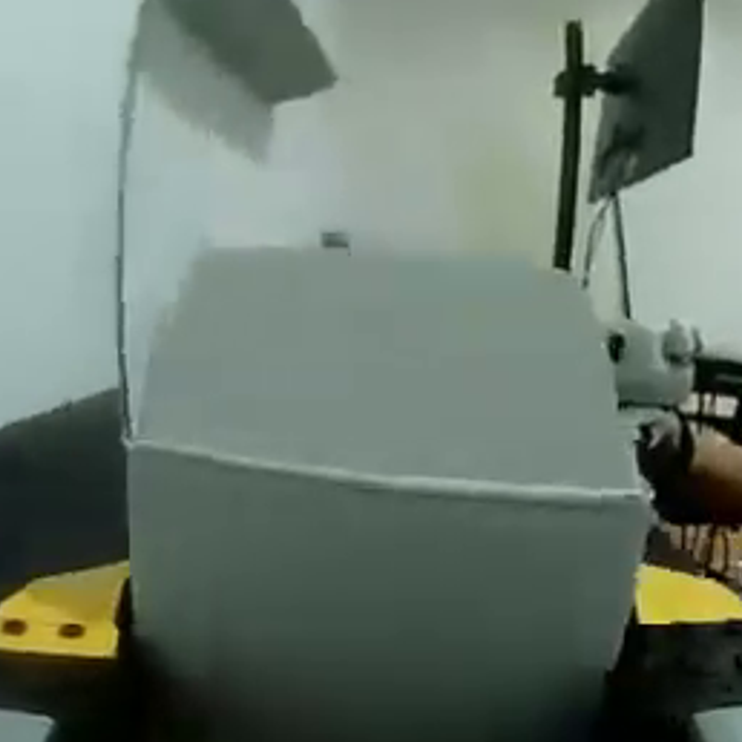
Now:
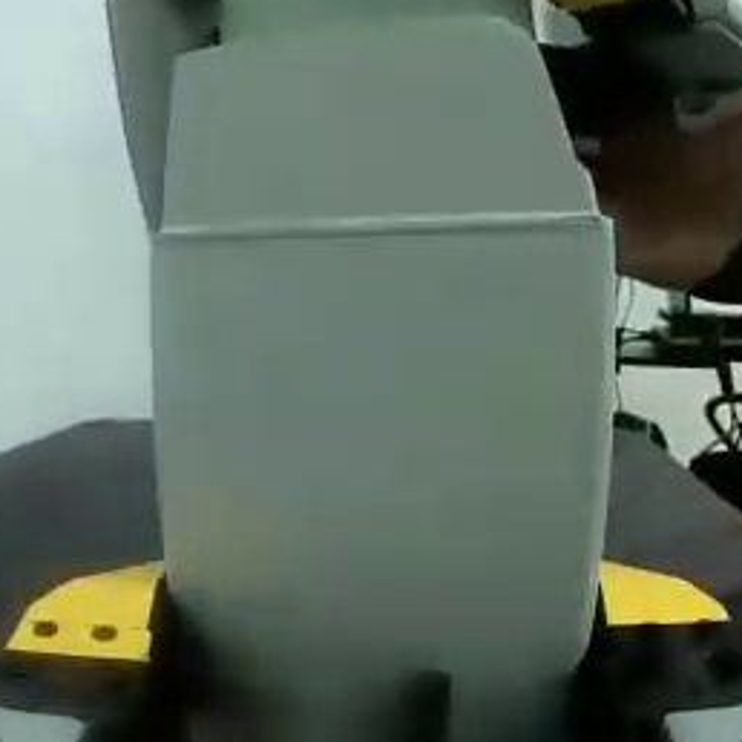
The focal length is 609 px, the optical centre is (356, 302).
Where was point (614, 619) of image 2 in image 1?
on the gripper
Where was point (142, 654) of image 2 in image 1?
on the gripper
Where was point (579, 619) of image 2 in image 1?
on the gripper
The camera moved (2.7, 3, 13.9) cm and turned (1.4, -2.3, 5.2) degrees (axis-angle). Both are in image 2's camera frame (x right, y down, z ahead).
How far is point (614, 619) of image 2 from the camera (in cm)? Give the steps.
In image 1: it moves with the camera, so can't triangulate
Depth by eye ≈ 8.1 cm
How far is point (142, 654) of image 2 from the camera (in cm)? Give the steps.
In image 1: it moves with the camera, so can't triangulate
Depth by eye ≈ 7.5 cm
